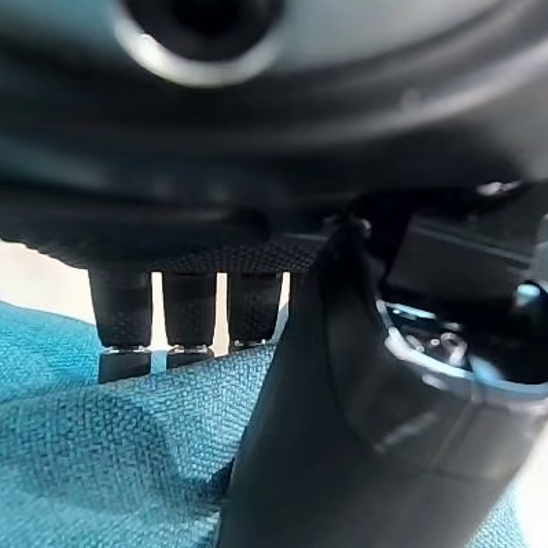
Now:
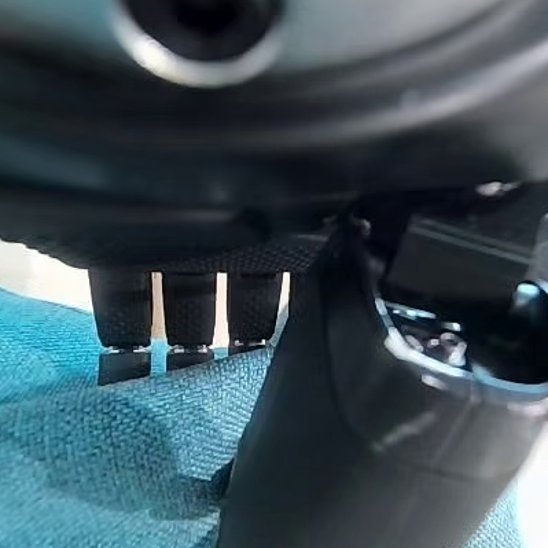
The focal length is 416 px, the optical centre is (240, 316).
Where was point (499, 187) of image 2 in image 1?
on the gripper
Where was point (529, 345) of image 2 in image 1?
on the gripper
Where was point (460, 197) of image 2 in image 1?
on the gripper
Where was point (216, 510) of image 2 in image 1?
moved
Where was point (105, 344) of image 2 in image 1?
on the gripper
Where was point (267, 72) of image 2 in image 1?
on the gripper
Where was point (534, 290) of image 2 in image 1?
on the gripper
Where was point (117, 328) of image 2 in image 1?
on the gripper
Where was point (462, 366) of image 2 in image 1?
on the gripper
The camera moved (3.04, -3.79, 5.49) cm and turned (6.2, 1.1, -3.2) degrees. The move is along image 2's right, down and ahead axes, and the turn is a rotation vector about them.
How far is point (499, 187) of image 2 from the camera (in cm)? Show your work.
Same point in image 1: it moves with the camera, so can't triangulate
Depth by eye ~ 6.3 cm
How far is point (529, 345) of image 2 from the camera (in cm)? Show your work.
Same point in image 1: it moves with the camera, so can't triangulate
Depth by eye ~ 6.4 cm
